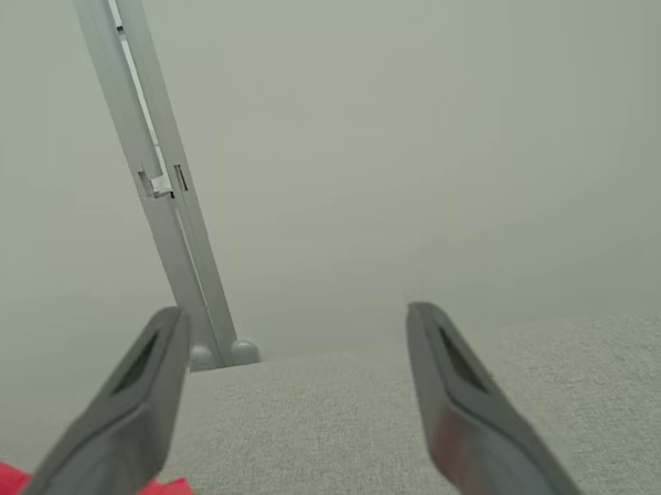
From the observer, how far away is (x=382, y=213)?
28.16 inches

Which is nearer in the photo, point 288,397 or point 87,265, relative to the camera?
point 288,397

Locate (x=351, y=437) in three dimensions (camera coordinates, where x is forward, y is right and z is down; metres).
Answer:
(0.343, 0.014, 0.122)

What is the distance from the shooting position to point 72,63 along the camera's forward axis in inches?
25.92

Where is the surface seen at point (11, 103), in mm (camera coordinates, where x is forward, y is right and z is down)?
(673, -411, -187)

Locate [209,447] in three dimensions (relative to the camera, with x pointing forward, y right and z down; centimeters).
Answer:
(35.7, -8.2, 13.7)

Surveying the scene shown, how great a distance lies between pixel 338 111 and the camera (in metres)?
0.67

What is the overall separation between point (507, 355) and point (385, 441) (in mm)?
131

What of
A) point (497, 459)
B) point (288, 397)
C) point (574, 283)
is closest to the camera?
point (497, 459)

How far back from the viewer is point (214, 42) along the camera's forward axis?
64.9 centimetres

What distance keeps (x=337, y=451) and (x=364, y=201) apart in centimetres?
42.3

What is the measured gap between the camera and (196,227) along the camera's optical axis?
0.73 meters

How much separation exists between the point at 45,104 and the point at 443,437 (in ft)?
2.40

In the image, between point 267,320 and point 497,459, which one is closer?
point 497,459

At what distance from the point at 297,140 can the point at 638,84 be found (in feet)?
1.30

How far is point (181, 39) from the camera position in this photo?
0.65 metres

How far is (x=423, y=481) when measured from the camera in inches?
11.76

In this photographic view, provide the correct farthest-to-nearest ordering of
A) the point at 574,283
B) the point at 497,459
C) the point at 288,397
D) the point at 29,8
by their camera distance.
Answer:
the point at 574,283 → the point at 29,8 → the point at 288,397 → the point at 497,459

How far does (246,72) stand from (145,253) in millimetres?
282

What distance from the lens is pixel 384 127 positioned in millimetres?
679

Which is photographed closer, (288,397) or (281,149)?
(288,397)

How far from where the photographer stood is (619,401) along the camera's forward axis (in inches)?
13.33

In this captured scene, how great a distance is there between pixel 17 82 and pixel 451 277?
618mm
